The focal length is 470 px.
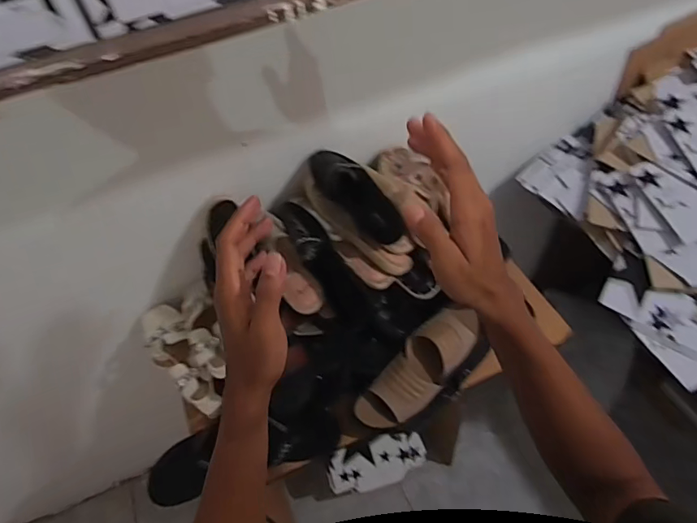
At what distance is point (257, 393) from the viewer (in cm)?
37.3

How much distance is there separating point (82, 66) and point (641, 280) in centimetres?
102.6

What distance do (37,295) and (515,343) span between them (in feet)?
4.14

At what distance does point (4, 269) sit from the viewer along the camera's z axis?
1.20 m

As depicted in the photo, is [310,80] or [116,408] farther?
[116,408]

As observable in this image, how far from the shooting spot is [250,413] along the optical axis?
37.7 centimetres

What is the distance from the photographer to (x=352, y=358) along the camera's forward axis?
91.3 cm

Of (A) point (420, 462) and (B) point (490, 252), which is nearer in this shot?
(B) point (490, 252)

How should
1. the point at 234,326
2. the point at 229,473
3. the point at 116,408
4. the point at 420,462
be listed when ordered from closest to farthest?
the point at 234,326, the point at 229,473, the point at 420,462, the point at 116,408

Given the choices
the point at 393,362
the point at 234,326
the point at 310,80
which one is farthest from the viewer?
the point at 393,362

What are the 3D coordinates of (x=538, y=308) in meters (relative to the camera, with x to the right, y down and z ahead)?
(0.417, 0.103, 1.038)

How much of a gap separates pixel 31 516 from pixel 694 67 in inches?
88.28

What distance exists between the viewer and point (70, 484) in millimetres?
1534

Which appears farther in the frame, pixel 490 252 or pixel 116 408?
pixel 116 408

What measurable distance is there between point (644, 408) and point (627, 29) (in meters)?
1.26

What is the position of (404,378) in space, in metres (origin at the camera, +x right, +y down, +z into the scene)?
(0.105, 0.219, 0.888)

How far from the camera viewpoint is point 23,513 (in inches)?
57.71

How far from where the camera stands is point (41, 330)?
126.8 cm

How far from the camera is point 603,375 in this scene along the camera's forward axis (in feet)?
5.06

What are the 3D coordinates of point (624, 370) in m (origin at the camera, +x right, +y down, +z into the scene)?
(0.888, 0.352, 1.519)

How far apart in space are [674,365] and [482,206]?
80.9 centimetres

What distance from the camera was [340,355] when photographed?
0.91 meters

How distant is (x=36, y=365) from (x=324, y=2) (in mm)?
1335
